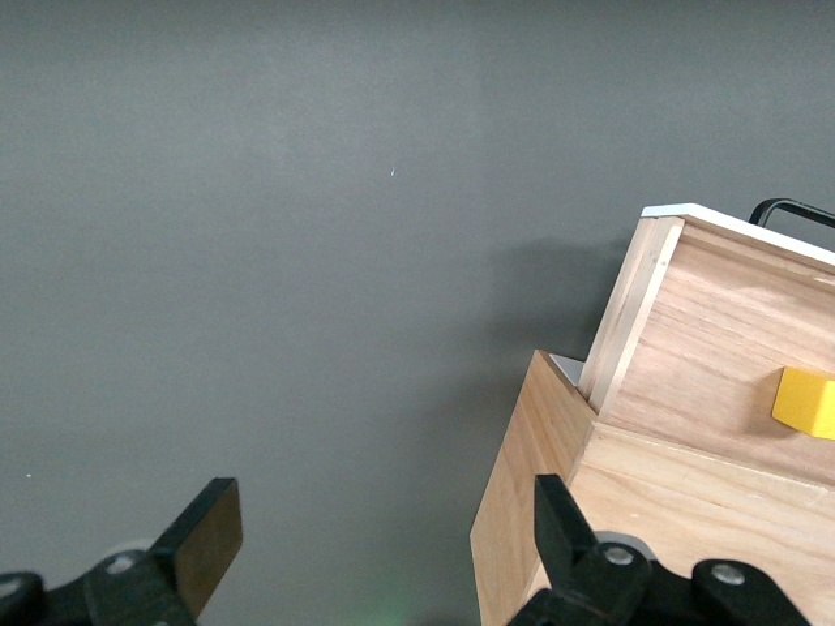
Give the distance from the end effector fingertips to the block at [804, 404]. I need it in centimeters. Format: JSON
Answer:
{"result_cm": 43.1}
